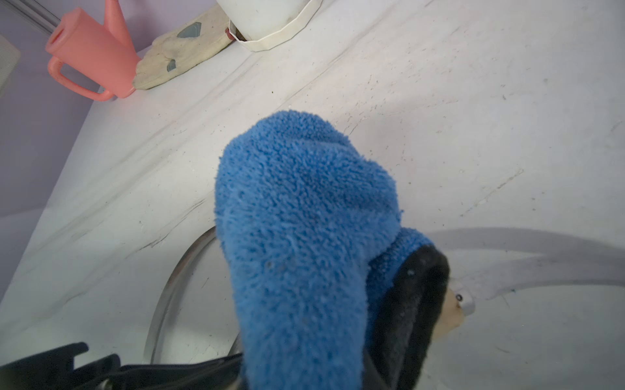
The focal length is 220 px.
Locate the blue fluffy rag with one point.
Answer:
(304, 236)

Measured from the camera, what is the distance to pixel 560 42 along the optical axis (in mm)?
182

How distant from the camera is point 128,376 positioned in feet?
0.372

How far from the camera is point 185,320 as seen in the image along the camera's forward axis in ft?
0.762

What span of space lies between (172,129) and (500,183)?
431mm

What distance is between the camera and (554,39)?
0.185m

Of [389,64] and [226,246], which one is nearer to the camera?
[226,246]

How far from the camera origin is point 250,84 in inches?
12.74

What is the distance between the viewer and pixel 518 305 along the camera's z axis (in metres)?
0.141

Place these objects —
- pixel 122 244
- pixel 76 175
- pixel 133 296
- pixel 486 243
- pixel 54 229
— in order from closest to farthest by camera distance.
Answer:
pixel 486 243 → pixel 133 296 → pixel 122 244 → pixel 54 229 → pixel 76 175

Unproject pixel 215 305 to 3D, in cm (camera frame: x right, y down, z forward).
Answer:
(-9.6, 11.1, 22.5)

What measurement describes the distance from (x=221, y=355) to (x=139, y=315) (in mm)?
132

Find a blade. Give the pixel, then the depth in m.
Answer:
[168, 293], 0.243 m

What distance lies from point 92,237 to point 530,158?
55.4 centimetres

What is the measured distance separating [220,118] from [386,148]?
0.242m

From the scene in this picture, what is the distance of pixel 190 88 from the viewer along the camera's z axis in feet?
1.264

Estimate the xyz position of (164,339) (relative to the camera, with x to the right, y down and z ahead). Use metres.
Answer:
(-0.154, 0.149, 0.234)

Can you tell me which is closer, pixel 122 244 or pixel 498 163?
pixel 498 163

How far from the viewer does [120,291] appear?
0.285 metres
